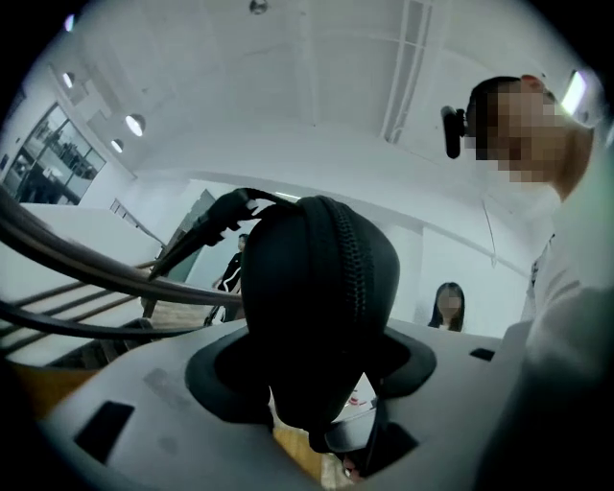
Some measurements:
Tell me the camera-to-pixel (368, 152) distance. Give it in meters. Maybe 1.53 meters.
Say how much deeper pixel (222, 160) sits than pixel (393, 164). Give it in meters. Pixel (222, 160) is farther by 0.30 meters.
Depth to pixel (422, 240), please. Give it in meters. It's 1.12 meters away.
